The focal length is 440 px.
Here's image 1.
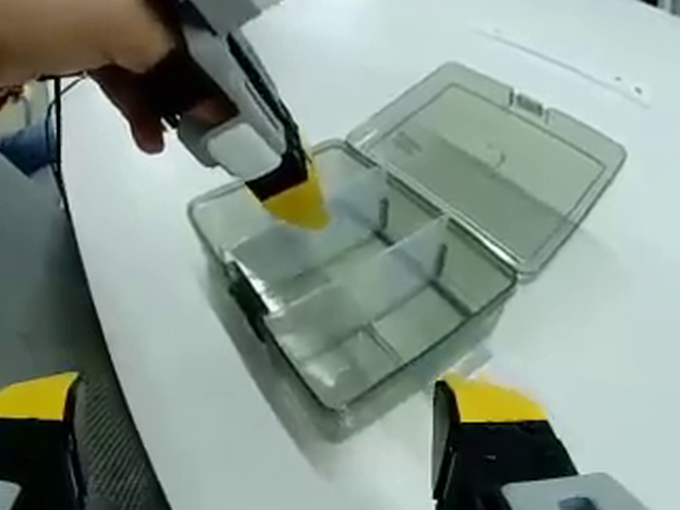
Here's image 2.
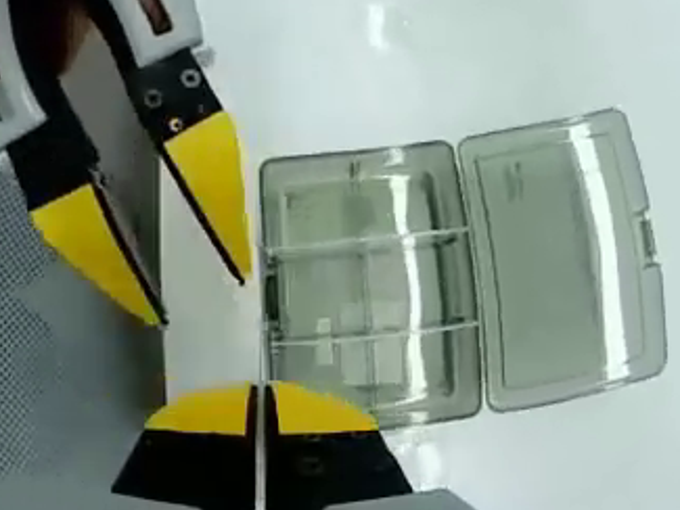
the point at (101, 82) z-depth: 11 inches.
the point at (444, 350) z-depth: 11 inches.
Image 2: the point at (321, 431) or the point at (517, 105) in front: The point at (321, 431).
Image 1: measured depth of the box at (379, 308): 10 inches.
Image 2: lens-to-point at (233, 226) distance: 5 inches.
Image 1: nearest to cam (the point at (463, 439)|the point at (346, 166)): The point at (463, 439).
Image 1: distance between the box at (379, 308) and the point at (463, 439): 6 inches.
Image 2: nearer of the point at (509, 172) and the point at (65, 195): The point at (65, 195).
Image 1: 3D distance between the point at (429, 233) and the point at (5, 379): 10 inches.
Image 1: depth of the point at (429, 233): 9 inches.
